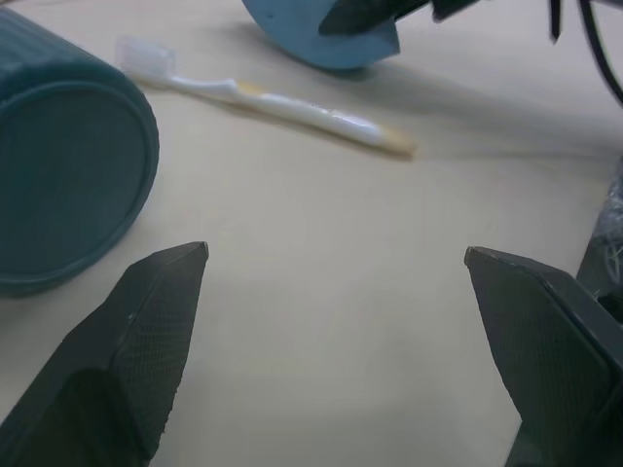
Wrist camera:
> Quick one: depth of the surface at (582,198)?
around 21.3 cm
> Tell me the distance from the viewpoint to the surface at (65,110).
around 9.4 cm
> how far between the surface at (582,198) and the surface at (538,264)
around 17.3 cm
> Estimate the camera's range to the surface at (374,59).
around 26.9 cm
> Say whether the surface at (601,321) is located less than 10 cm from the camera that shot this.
yes
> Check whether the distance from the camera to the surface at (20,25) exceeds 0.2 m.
no
